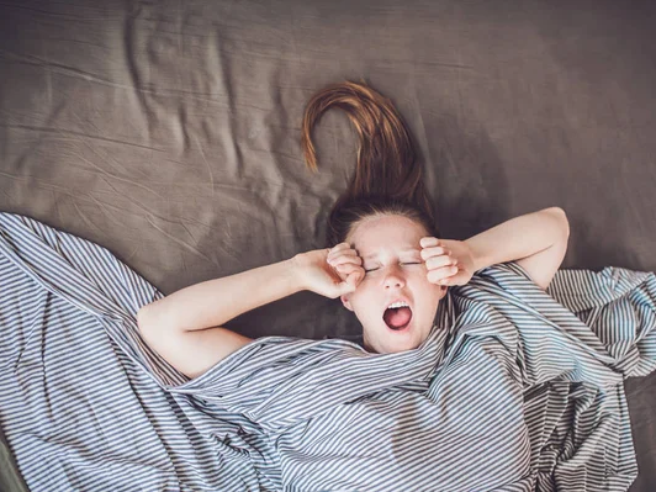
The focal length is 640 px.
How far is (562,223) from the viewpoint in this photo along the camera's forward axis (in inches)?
49.5

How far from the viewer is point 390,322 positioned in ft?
3.71

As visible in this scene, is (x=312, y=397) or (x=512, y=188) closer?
(x=312, y=397)

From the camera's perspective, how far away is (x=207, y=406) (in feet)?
3.81

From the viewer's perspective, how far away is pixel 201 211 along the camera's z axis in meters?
1.27

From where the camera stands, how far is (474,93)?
4.68 feet

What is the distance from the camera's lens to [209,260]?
1.25m

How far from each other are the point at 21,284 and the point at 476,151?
955mm

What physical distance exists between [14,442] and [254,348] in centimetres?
43

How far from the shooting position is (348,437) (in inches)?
41.9

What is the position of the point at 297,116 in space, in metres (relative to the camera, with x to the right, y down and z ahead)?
(-0.06, -0.27, 1.34)

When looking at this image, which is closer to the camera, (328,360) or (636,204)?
(328,360)

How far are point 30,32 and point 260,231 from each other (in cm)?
60

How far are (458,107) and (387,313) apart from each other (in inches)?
21.2

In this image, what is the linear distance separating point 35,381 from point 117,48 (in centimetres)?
67

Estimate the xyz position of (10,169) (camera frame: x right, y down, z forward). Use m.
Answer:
(-0.60, -0.14, 1.22)

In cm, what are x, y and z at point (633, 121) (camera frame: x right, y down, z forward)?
(70, -29, 146)

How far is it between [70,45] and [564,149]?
42.2 inches

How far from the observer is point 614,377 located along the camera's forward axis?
122 cm

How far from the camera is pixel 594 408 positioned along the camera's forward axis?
1.26m
